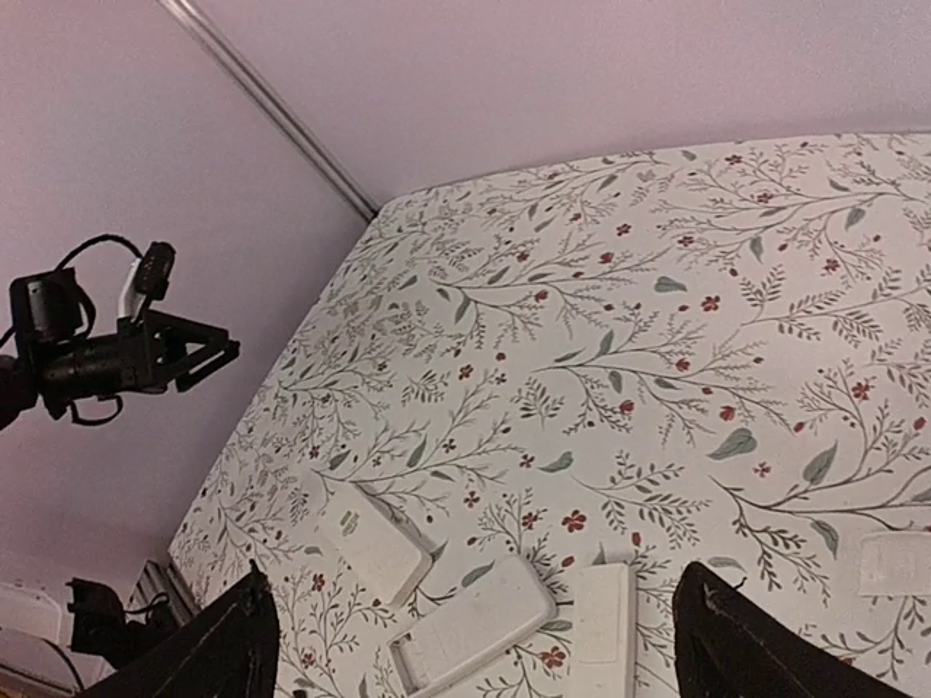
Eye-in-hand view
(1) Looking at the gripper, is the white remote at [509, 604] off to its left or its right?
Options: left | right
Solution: right
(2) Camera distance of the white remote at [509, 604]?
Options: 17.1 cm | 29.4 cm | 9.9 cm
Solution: 29.4 cm
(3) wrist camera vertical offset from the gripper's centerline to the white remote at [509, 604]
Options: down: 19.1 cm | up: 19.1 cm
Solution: down: 19.1 cm
